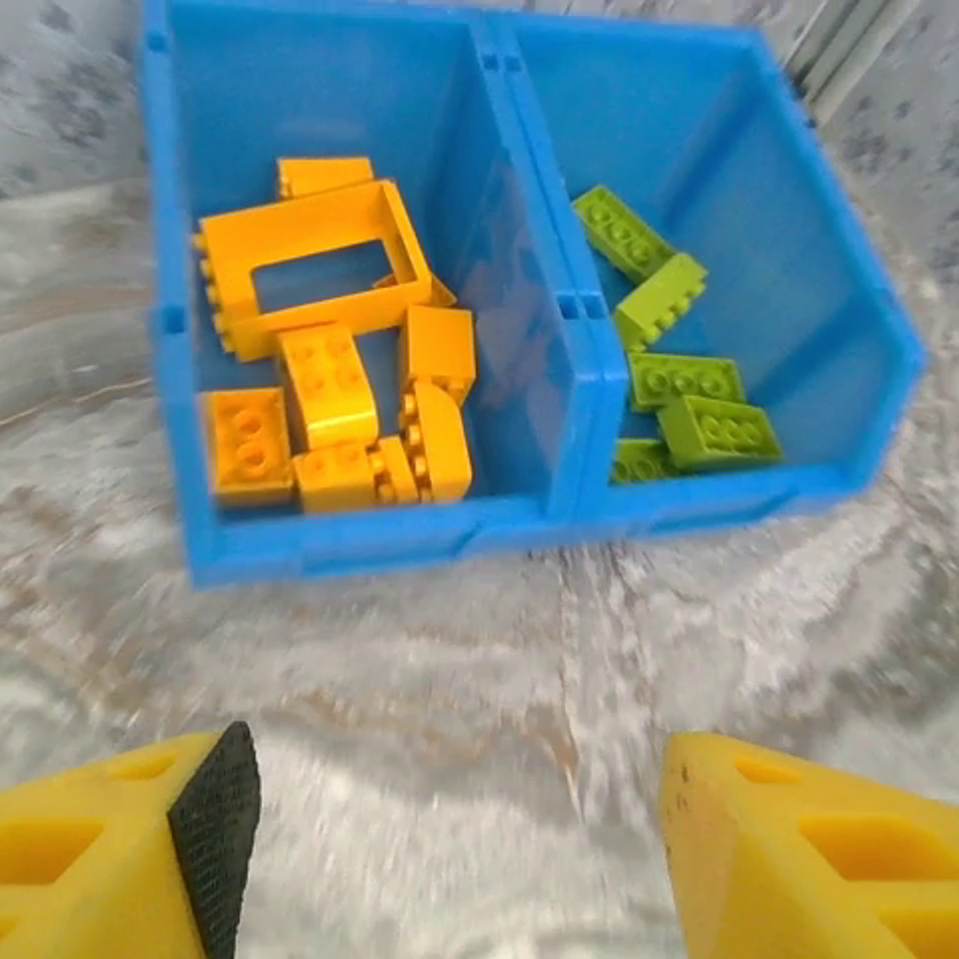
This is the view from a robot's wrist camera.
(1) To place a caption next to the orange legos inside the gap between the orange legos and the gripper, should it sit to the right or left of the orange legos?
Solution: right
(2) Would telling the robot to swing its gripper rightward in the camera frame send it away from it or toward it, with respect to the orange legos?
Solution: away from it
